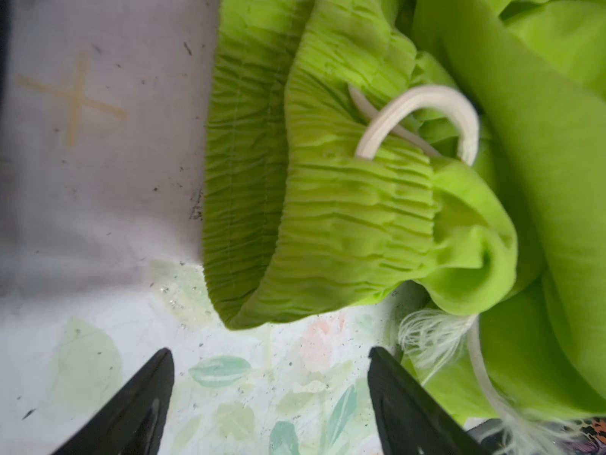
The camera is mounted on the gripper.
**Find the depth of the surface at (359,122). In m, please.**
0.083

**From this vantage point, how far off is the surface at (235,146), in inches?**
4.0

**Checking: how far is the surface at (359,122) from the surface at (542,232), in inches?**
3.3

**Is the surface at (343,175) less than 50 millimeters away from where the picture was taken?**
no

